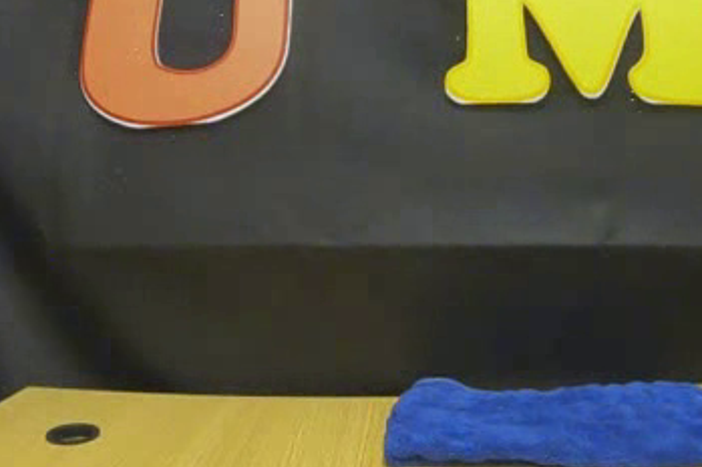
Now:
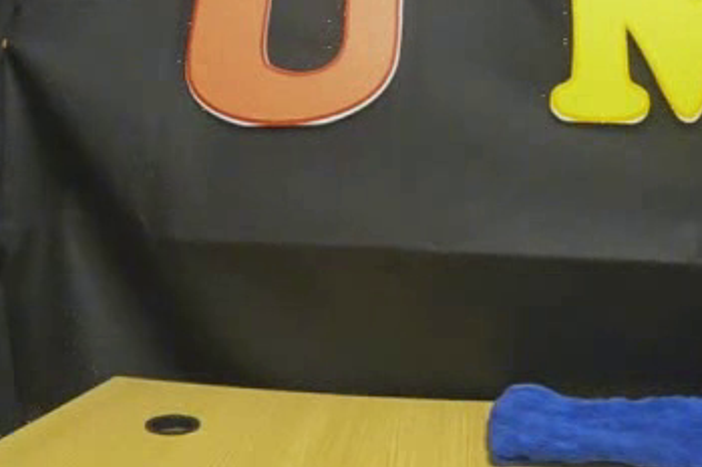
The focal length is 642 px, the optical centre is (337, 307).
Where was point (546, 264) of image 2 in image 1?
[445, 254]
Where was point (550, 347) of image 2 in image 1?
[458, 338]
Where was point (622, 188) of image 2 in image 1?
[525, 170]
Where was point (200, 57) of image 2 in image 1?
[93, 61]
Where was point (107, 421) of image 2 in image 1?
[8, 432]
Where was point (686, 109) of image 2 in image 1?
[590, 85]
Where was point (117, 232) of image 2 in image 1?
[23, 241]
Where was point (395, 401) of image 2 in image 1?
[301, 400]
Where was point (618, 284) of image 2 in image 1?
[523, 271]
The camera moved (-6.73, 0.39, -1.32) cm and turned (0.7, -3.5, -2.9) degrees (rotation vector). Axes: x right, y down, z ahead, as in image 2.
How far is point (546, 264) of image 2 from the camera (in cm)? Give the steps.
Same point in image 1: (445, 254)
Lens distortion: too large to triangulate
Estimated depth: about 64.8 cm
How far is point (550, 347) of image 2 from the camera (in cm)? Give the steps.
Same point in image 1: (458, 338)
Lens distortion: too large to triangulate
Estimated depth: about 67.0 cm
